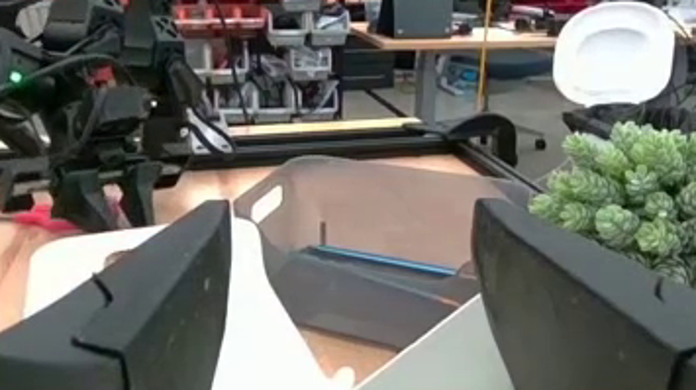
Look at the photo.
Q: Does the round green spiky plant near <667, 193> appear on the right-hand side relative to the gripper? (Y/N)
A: Y
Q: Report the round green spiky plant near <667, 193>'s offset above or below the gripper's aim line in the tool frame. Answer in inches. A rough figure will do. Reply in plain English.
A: The up/down offset of the round green spiky plant near <667, 193> from the tool axis, in the end effector's frame, is 5 inches down.
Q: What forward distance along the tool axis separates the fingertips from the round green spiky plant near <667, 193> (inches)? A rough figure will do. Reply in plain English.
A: Depth-wise, along the approach, the round green spiky plant near <667, 193> lies in front of the fingers by 9 inches.
